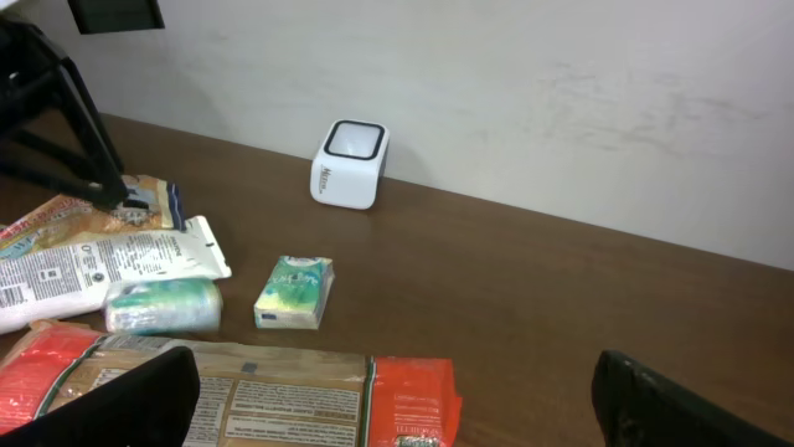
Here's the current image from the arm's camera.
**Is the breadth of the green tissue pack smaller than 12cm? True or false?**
true

